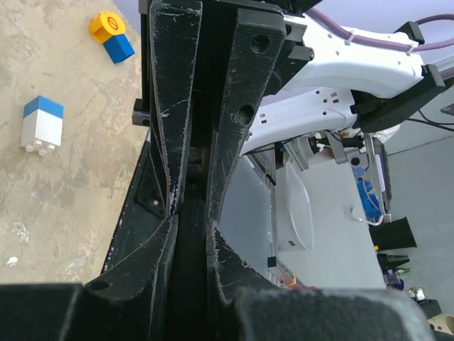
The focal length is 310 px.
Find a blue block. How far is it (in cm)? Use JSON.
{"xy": [117, 45], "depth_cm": 53.4}
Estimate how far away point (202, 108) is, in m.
0.151
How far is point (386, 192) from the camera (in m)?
0.644
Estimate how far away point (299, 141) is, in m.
1.457
